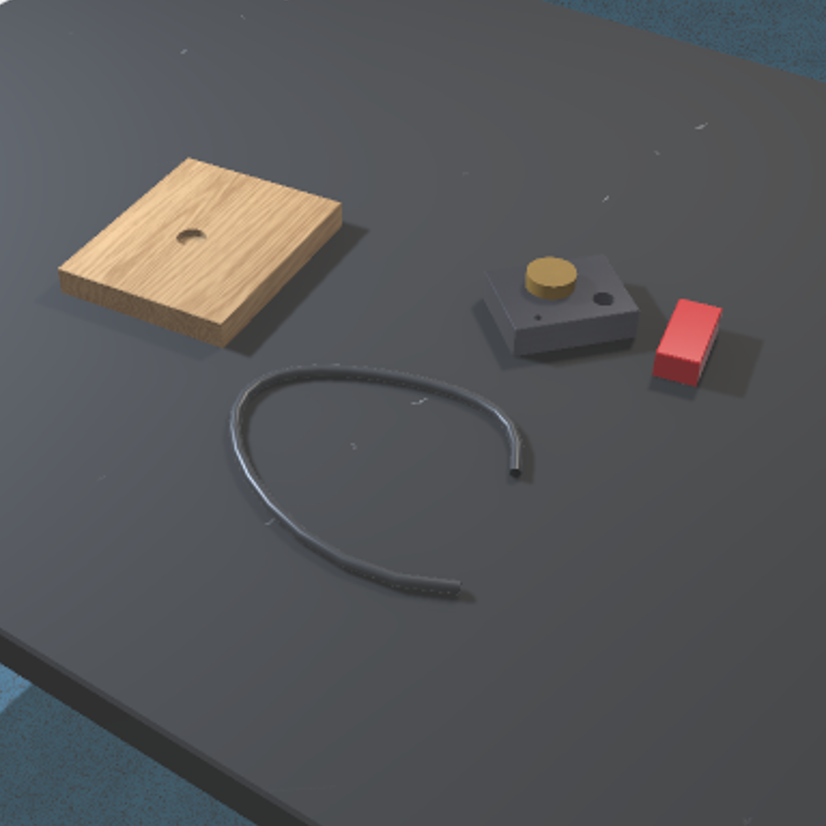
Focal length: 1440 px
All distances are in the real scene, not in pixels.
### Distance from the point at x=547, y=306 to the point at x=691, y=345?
3.3 in

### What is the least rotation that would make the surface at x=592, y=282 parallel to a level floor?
2°

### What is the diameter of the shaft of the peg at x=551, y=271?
1.2 in

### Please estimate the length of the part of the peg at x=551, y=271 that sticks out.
0.4 in

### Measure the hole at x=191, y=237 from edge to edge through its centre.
0.7 in

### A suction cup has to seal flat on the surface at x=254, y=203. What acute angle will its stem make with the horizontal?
90°

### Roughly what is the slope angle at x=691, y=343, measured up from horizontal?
0°

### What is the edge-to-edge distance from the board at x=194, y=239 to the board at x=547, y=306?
4.4 in

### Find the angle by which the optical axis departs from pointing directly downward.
49°

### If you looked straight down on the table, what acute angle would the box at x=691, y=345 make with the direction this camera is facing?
20°

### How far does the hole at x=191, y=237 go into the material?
0.2 in

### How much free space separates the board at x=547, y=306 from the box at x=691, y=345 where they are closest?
0.7 in

